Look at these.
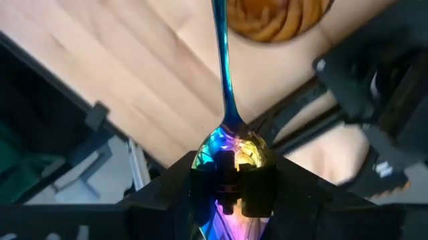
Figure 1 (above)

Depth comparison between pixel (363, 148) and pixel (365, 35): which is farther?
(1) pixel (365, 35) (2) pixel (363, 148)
(2)
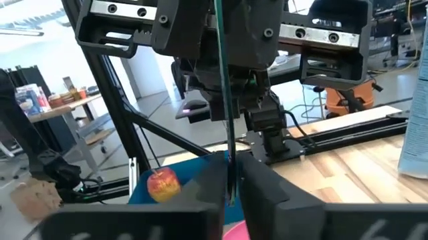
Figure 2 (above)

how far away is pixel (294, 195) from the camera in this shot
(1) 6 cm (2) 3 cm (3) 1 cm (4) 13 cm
(1)
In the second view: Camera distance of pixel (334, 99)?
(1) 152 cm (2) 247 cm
(2)
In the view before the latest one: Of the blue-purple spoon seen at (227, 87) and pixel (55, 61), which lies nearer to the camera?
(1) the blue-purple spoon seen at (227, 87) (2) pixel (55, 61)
(1)
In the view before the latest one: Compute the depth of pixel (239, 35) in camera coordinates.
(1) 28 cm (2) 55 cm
(1)
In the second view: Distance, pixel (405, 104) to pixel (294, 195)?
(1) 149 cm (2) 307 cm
(2)
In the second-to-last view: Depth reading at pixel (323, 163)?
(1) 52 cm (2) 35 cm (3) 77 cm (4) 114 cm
(2)
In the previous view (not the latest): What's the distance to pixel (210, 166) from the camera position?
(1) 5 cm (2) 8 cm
(2)
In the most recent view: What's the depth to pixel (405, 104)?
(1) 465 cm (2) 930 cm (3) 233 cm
(3)
